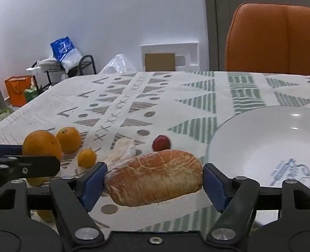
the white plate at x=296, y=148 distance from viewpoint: 25.6 centimetres
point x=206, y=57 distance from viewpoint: 168.0 centimetres
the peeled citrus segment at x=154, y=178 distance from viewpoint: 11.6 centimetres
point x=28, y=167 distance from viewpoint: 16.0 centimetres
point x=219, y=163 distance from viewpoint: 22.5 centimetres
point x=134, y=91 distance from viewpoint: 48.4 centimetres
